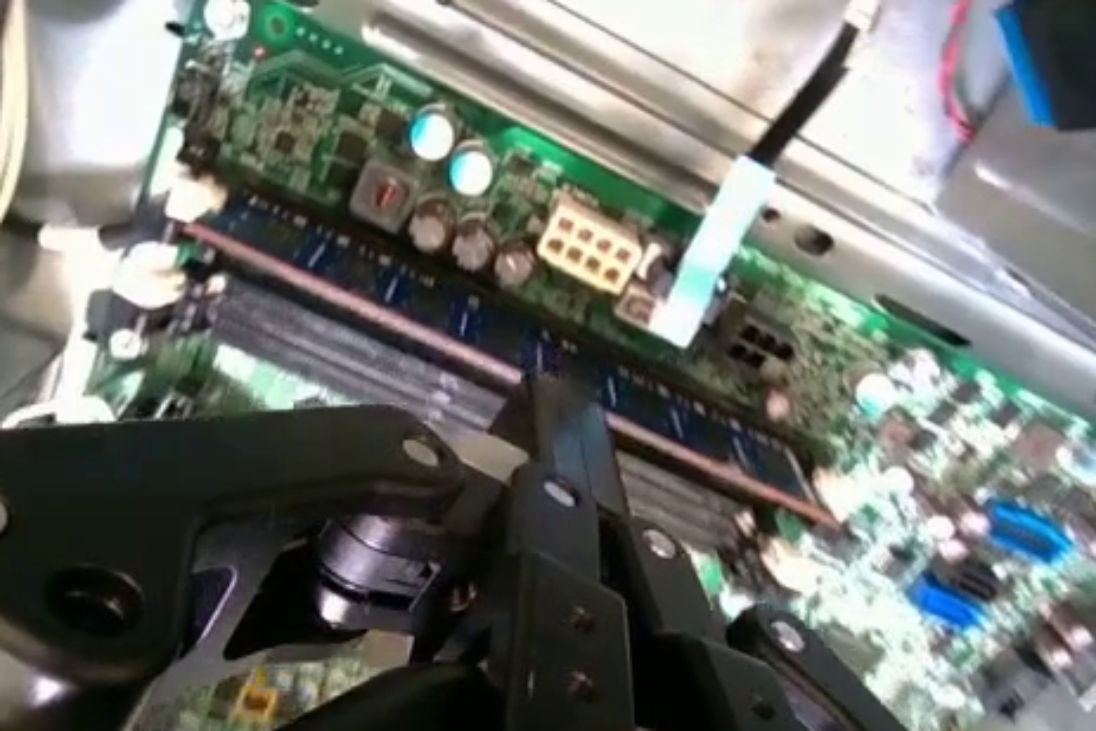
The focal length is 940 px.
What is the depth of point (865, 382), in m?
0.201
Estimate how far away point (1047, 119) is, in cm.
15.2
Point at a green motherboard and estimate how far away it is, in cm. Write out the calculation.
Location: (955, 524)
Edge pixels: (168, 103), (1090, 626)
Size in the image = sqrt((1090 - 168)**2 + (626 - 103)**2) = 1060 px
Physical size ~ 24.4 cm
Distance = focal length * physical size / size in the image = 940 * 24.4 / 1060 = 21.6 cm
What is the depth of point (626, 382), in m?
0.191
